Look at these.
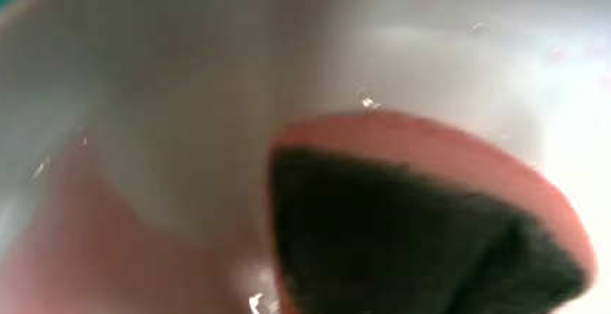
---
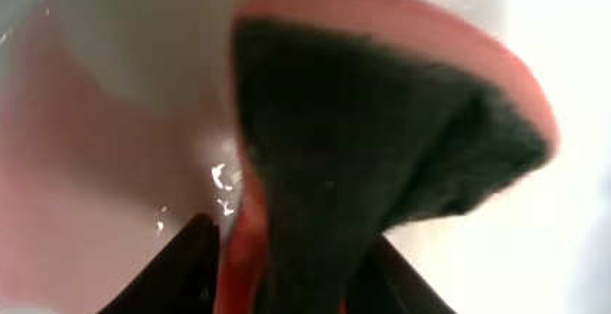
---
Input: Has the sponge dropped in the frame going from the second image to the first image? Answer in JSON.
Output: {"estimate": "yes"}
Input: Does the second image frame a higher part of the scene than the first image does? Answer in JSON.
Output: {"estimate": "no"}
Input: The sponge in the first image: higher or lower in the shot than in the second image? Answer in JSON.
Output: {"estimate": "lower"}
